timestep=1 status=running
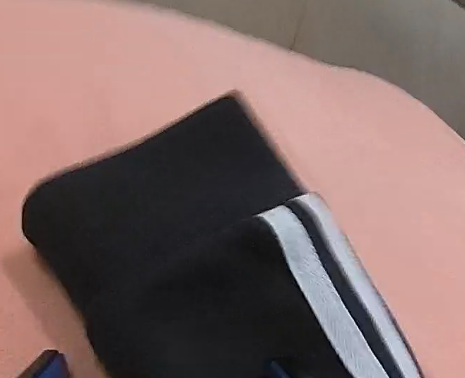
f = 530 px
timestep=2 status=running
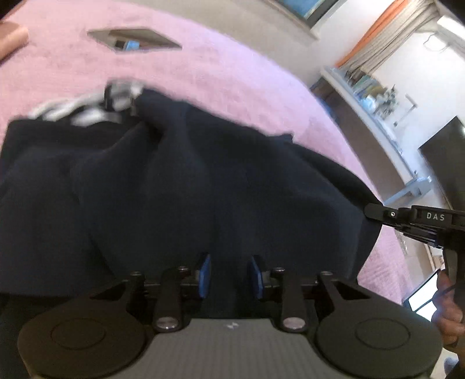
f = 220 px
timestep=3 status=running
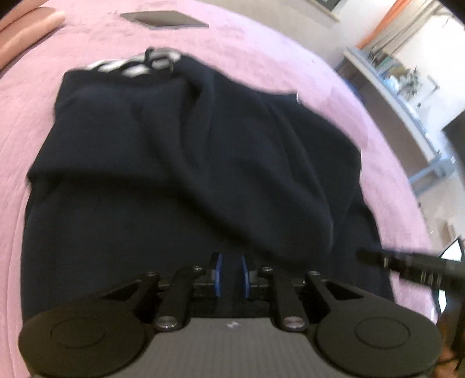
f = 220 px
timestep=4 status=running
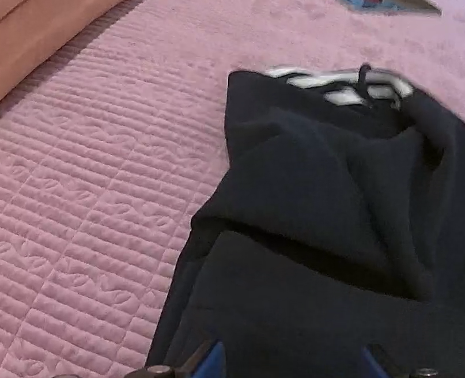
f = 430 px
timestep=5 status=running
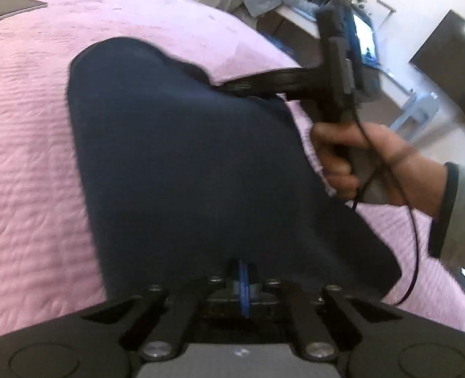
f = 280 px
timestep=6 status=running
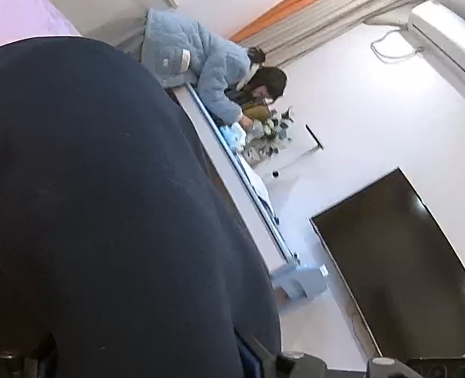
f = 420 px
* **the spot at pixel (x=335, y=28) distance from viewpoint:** 2.490 meters.
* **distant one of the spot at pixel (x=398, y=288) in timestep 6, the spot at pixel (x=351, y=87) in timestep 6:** The spot at pixel (x=351, y=87) in timestep 6.
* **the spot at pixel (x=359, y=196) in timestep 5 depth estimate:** 0.259 meters.
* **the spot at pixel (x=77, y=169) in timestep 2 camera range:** 0.139 meters.
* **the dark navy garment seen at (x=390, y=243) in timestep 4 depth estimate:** 0.282 meters.
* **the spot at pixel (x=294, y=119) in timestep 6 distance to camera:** 2.422 meters.
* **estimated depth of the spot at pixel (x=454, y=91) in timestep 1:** 1.097 meters.
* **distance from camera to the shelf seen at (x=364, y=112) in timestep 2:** 1.355 meters.
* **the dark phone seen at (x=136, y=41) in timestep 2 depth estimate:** 0.362 meters.
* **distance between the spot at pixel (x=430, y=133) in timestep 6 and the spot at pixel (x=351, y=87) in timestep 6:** 0.545 meters.
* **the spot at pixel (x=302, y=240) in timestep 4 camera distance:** 0.277 meters.
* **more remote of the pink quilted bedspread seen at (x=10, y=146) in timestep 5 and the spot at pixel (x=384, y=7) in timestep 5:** The spot at pixel (x=384, y=7) in timestep 5.
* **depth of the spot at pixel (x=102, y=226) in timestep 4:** 0.299 meters.
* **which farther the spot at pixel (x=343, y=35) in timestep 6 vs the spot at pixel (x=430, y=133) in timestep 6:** The spot at pixel (x=343, y=35) in timestep 6.
